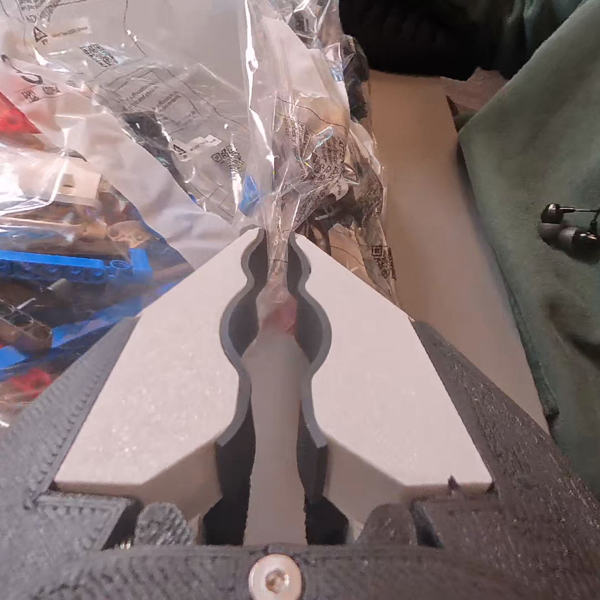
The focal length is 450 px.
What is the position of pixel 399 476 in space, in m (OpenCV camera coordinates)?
(0.014, 0.026, 0.067)

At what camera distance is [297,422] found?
202mm

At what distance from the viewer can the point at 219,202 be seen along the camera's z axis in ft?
0.782

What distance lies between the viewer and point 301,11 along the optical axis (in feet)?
0.591

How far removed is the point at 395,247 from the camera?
0.924 ft

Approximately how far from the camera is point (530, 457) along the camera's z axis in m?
0.071

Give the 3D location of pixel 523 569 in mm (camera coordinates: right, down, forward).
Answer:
(27, 33, 58)

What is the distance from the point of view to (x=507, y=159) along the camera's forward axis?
31.8 centimetres

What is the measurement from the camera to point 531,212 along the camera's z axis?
11.64 inches

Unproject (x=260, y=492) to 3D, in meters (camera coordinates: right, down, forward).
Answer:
(-0.016, 0.077, 0.182)

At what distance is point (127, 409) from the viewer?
0.075 metres

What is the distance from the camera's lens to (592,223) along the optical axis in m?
0.264
